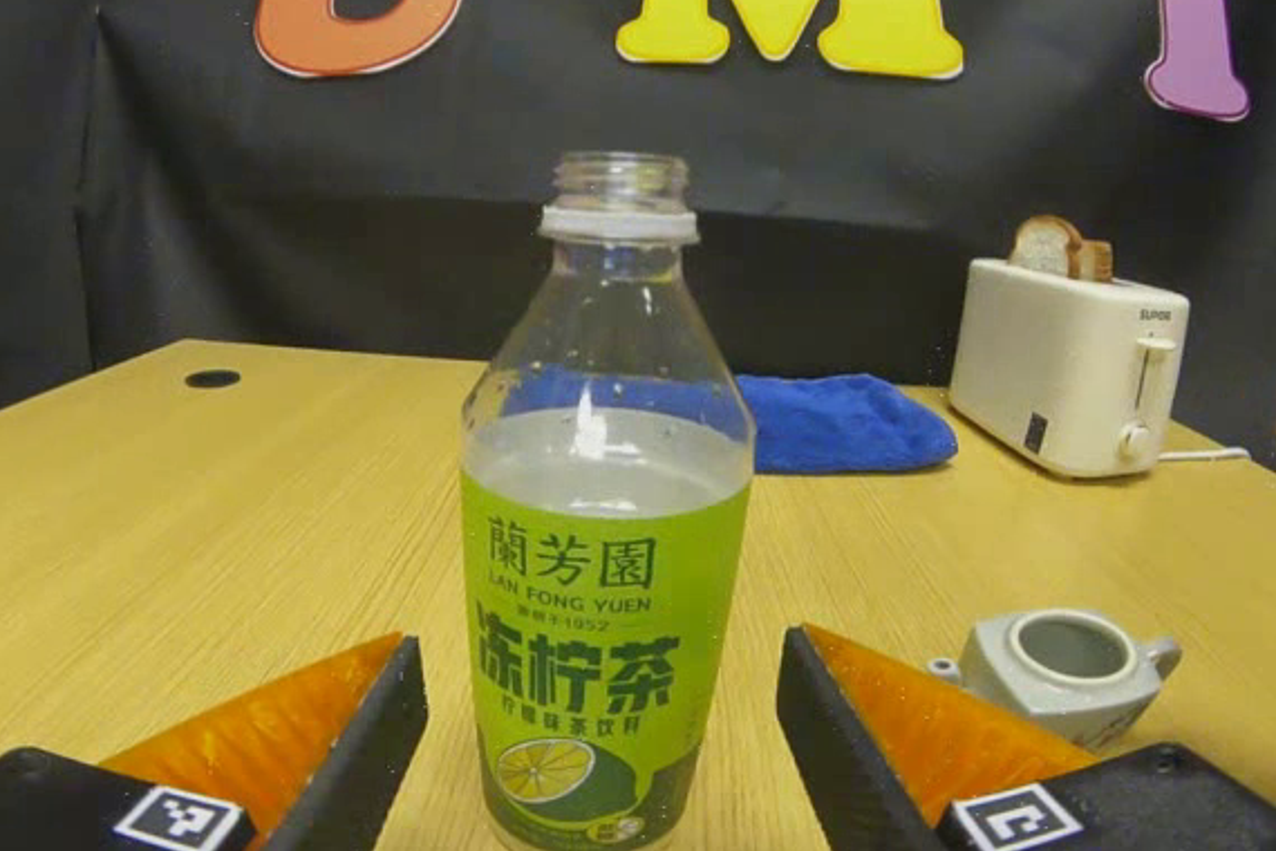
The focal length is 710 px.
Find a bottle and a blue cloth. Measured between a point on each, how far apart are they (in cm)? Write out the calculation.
Bottle: pixel (605, 415), depth ≈ 12.2 cm
Blue cloth: pixel (842, 426), depth ≈ 47.3 cm
Gap in the image plane ≈ 17.5 cm
Depth gap = 47.3 - 12.2 = 35.1 cm
Straight-line distance = sqrt(gap in the image plane^2 + depth gap^2) = sqrt(17.5^2 + 35.1^2) = 39.2 cm
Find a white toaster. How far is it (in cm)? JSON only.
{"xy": [1062, 381], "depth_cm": 41.2}
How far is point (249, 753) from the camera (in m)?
0.09
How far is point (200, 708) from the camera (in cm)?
19.1
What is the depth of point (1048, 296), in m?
0.43
